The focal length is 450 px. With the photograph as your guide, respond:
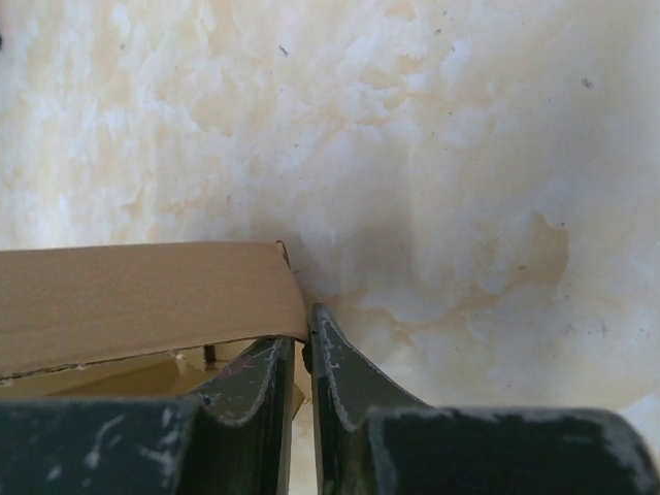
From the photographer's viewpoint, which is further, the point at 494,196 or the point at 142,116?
the point at 142,116

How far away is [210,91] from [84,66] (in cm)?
13.4

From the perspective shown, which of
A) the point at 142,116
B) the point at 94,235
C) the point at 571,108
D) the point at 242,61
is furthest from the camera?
the point at 94,235

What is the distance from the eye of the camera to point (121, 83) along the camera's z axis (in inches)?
10.12

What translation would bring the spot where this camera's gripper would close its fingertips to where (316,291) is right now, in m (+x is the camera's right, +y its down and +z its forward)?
(0.003, -0.004, 0.029)

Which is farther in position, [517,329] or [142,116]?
[142,116]

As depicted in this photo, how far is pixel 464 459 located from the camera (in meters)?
0.032

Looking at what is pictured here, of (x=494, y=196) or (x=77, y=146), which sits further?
(x=77, y=146)

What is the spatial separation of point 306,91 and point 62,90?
224 millimetres

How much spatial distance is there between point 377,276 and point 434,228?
0.027m

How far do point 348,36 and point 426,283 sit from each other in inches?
3.68

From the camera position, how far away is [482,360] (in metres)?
0.140

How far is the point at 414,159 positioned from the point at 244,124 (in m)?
0.085

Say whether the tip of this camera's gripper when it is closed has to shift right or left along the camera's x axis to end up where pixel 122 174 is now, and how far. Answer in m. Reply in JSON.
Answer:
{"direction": "left", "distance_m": 0.115}

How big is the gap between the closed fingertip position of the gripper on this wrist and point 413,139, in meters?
0.068

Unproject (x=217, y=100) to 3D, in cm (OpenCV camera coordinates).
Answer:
(-5.3, -6.9, 20.7)

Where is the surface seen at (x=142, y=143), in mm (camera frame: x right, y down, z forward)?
(-105, -58, 246)

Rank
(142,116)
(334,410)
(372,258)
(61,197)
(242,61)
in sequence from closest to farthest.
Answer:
(334,410), (372,258), (242,61), (142,116), (61,197)

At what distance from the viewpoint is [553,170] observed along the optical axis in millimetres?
126

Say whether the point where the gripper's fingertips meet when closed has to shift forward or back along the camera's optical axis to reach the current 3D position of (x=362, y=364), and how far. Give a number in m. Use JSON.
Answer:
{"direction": "back", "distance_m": 0.055}

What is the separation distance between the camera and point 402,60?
0.151 m

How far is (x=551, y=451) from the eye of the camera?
0.032 metres

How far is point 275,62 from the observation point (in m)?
0.185

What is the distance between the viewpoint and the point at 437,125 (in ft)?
0.475

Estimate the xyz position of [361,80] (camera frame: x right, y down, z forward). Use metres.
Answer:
(0.011, -0.060, 0.161)

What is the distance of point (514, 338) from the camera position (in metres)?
0.134

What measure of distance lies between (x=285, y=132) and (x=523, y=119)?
0.092 m
